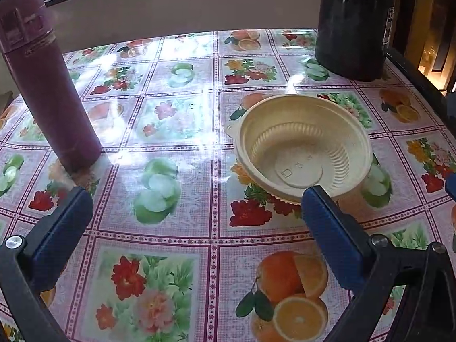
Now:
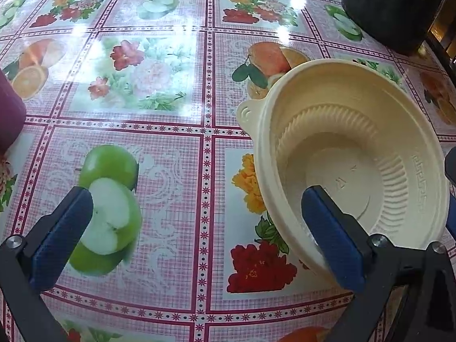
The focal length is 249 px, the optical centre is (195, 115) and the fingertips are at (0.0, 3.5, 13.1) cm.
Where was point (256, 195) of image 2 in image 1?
[245, 175]
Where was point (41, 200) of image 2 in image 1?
[118, 189]
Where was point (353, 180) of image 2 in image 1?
[309, 163]
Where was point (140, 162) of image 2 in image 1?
[178, 165]
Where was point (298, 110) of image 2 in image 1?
[265, 128]
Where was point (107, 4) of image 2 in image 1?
[146, 78]
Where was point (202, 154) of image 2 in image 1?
[213, 158]
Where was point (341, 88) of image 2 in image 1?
[292, 111]
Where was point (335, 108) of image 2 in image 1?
[292, 124]
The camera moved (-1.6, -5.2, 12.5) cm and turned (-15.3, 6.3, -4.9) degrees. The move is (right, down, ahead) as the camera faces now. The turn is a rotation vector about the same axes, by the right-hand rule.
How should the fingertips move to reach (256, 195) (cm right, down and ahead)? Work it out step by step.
Match in image 1: (245, 175)
Lens distortion: small
With the camera's turn undone = (245, 175) rotated by (15.3, -6.3, 4.9) degrees = (214, 110)
Parallax in y = 110 - 195 = -85 px
Pixels from centre = 110 - 115 = -5 px
Depth = (focal length * move down - pixels from centre * move ahead) / parallax = (249 * (-5.2) - (-5) * 12.5) / (-85) = (-1294.8 - (-62.5)) / (-85) = -1232.3 / (-85) = 14.5 cm
Right of the camera ~ 3.8 cm
Down from the camera ~ 4.9 cm
From the fingertips = (right, down, depth) - fingertips = (3.8, 4.9, 14.5) - (0.0, 3.5, 13.1) = (3.8, 1.4, 1.4) cm
Is that point where the fingertips would close? maybe
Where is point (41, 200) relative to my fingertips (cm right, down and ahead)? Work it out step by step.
Match in image 1: (118, 189)
Lens distortion: too large to triangulate
Estimated depth ~ 13.6 cm
Right of the camera ~ -10.3 cm
Down from the camera ~ 5.7 cm
From the fingertips = (right, down, depth) - fingertips = (-10.3, 5.7, 13.6) - (0.0, 3.5, 13.1) = (-10.3, 2.2, 0.5) cm
Is that point where the fingertips would close? no
